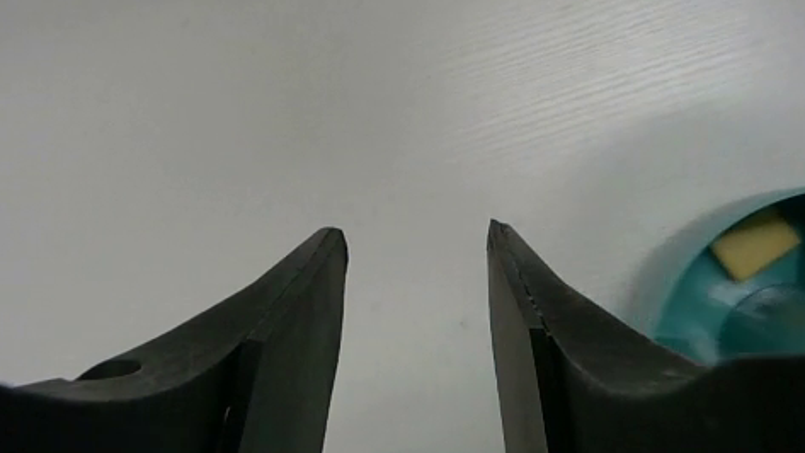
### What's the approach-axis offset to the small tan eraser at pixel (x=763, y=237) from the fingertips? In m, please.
0.080 metres

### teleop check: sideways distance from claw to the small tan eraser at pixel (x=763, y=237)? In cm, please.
right: 15.0 centimetres

